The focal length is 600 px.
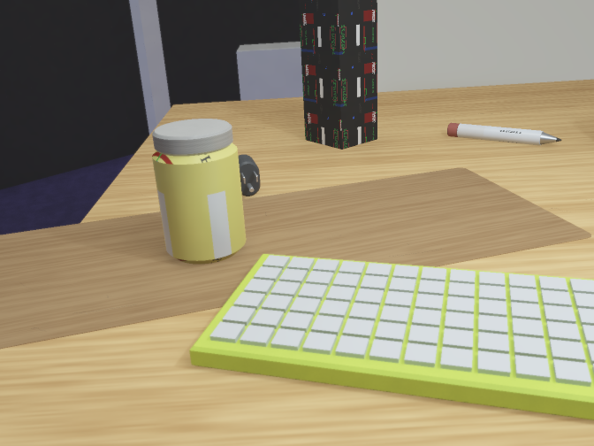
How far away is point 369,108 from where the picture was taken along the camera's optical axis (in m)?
0.782

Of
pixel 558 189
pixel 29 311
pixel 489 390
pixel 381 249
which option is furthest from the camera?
pixel 558 189

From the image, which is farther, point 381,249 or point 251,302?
point 381,249

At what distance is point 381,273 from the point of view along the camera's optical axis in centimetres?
41.5

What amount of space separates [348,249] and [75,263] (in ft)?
0.744

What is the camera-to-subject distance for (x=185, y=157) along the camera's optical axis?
0.447 meters

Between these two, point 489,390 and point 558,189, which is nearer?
point 489,390

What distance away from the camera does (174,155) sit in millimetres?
448

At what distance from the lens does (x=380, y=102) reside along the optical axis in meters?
1.033

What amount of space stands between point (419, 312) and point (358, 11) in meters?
0.476

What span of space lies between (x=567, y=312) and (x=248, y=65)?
7.024 feet

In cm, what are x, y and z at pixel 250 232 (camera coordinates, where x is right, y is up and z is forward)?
(-4.2, -0.8, 53.8)

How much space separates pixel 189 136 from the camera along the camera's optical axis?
44.1 centimetres

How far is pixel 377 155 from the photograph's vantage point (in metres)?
0.740

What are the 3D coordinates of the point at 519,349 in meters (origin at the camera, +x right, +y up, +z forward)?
(0.121, -0.068, 0.326)

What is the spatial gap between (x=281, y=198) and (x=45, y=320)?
0.889ft

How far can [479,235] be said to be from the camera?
0.504m
